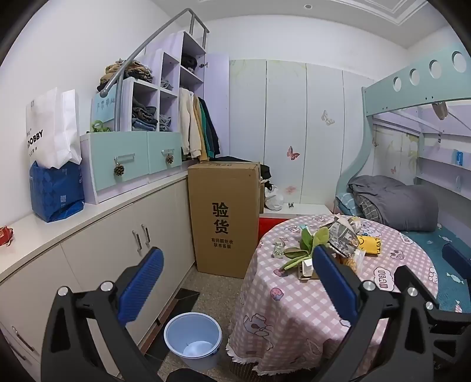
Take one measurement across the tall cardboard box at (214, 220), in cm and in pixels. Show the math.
Actual span ~ 45.1 cm
Opposite edges: (191, 220), (258, 220)
Span in the image = 258 - 191 = 67 px
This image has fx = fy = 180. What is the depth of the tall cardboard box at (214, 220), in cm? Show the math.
Distance = focal length * actual span / span in the image = 180 * 45.1 / 67 = 121.2 cm
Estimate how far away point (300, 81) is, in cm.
142.0
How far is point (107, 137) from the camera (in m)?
0.586
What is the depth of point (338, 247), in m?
0.338
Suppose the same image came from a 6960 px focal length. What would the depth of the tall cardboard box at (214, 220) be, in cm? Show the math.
Distance = focal length * actual span / span in the image = 6960 * 45.1 / 67 = 4685.0 cm
